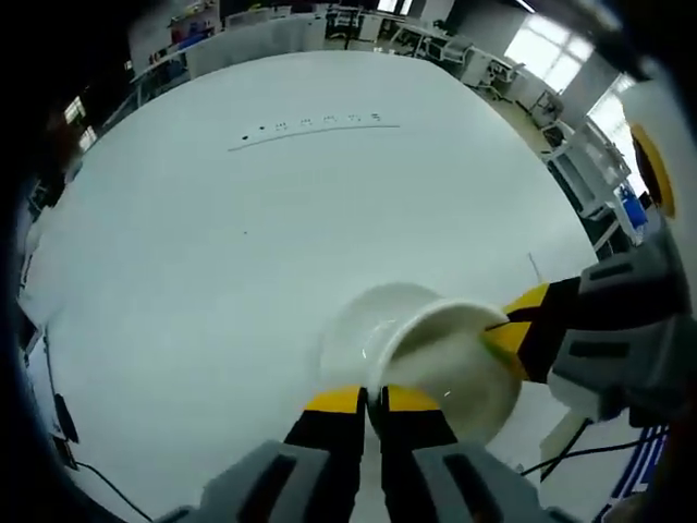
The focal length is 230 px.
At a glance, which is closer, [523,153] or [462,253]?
[462,253]

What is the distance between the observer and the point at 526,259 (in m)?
0.263

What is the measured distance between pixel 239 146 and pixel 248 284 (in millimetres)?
214

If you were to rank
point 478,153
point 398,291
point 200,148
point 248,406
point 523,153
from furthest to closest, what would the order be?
1. point 523,153
2. point 478,153
3. point 200,148
4. point 398,291
5. point 248,406

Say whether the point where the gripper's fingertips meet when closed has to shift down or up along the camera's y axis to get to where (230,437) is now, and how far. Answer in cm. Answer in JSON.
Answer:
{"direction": "down", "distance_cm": 8.8}

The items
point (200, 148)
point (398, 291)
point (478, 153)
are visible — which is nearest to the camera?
point (398, 291)

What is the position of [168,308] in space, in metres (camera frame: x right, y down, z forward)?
(-0.199, 0.027, 0.168)

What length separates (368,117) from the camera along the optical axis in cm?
30.9

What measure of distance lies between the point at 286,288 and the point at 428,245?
0.151 m

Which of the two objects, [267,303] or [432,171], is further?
[432,171]

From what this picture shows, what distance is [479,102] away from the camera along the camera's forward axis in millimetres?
458

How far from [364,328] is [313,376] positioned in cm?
6.1

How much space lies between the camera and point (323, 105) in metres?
0.308

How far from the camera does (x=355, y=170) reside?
0.847 feet

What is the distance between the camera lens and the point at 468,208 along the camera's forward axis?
271mm

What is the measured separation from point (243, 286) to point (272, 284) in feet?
0.096

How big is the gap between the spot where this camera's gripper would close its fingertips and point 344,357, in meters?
0.067

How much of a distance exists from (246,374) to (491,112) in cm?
77.9

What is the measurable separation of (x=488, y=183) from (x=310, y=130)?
283 mm

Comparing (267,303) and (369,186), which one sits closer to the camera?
(267,303)

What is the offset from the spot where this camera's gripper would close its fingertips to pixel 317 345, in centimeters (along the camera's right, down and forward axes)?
(-3.8, 0.4, 6.2)

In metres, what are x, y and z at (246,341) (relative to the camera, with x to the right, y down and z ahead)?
(-0.103, 0.052, 0.176)

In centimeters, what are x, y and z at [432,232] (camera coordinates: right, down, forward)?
(7.6, -5.5, 24.5)

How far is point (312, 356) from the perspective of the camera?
0.183 meters

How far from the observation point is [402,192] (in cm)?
25.8

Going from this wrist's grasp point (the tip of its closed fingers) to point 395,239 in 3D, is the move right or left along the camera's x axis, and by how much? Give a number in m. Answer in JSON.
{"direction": "right", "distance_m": 0.035}

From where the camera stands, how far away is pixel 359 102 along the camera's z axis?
325 millimetres
